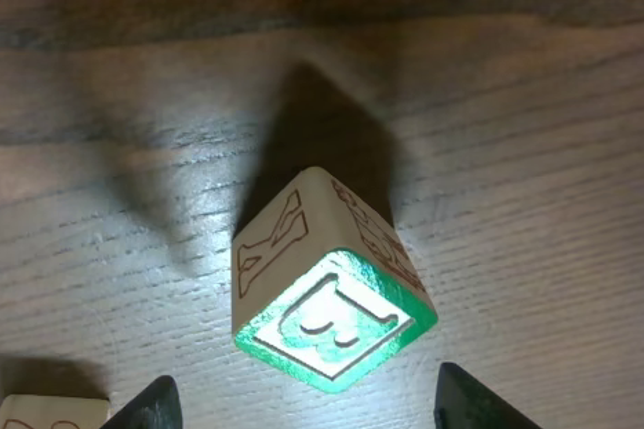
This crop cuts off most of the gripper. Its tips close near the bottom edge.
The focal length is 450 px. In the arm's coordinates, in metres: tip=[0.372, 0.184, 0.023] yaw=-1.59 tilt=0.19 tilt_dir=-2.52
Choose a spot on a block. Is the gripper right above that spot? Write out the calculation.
Block: at (331, 301)
Going straight down, the gripper lands at: (284, 307)
Offset right in the picture ≈ 0.006 m
Offset up in the picture ≈ 0.027 m
Picture right, in the arm's axes = (cos(yaw), sin(yaw)) = (cos(-1.59), sin(-1.59)) = (-0.019, -1.000)
Picture up, in the arm's axes = (-sin(yaw), cos(yaw)) = (1.000, -0.019)
Move = offset right · picture right + offset up · picture up = 0.006 · (-0.019, -1.000) + 0.027 · (1.000, -0.019) = (0.027, -0.007) m
New position = tip + move = (0.372, 0.184) + (0.027, -0.007) = (0.399, 0.177) m
Length of the move = √(0.027² + (-0.007)²) = 0.028 m
Lined up (within 0.02 m)? 0.028 ≥ 0.02, so no
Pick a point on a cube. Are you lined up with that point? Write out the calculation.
Cube: at (43, 425)
Going straight down, the gripper lands at: (284, 307)
Offset right in the picture ≈ -0.069 m
Offset up in the picture ≈ -0.030 m
Picture right, in the arm's axes = (cos(yaw), sin(yaw)) = (cos(-1.59), sin(-1.59)) = (-0.019, -1.000)
Picture up, in the arm's axes = (-sin(yaw), cos(yaw)) = (1.000, -0.019)
Move = offset right · picture right + offset up · picture up = -0.069 · (-0.019, -1.000) + (-0.030) · (1.000, -0.019) = (-0.029, 0.070) m
New position = tip + move = (0.372, 0.184) + (-0.029, 0.070) = (0.343, 0.254) m
Length of the move = √((-0.029)² + 0.070²) = 0.076 m
Lined up (within 0.02 m)? 0.076 ≥ 0.02, so no
